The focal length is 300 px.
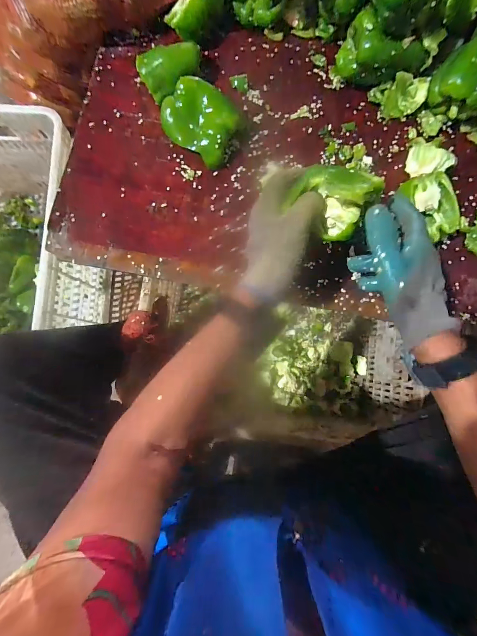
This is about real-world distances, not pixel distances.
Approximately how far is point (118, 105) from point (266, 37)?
0.26m

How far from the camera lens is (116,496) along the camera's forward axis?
0.753ft

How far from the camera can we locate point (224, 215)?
0.45m

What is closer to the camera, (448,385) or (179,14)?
(448,385)

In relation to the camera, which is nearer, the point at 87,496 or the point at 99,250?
the point at 87,496

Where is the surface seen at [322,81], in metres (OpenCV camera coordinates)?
(0.135, -0.379, 0.480)

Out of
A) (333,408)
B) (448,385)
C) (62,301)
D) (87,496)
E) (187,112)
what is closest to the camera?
(87,496)

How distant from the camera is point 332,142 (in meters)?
0.46

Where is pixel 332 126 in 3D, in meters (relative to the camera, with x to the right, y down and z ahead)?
(0.146, -0.298, 0.467)

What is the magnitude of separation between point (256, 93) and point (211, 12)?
13.5cm

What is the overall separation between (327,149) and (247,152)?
123 millimetres

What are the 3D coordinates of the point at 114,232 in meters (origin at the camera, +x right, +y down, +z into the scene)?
(-0.185, -0.128, 0.446)

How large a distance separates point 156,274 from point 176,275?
0.03 m

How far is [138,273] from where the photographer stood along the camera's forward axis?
1.443 ft

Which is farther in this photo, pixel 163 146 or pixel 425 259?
pixel 163 146

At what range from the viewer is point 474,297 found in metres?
0.44

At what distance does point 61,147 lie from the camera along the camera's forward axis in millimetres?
558

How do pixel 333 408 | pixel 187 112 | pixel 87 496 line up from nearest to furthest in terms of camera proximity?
pixel 87 496 → pixel 187 112 → pixel 333 408

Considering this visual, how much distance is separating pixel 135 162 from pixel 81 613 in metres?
0.51

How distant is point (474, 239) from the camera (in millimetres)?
441

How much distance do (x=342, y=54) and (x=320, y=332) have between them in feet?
1.77

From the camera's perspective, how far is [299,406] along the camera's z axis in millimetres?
677

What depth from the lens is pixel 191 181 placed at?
0.46 metres
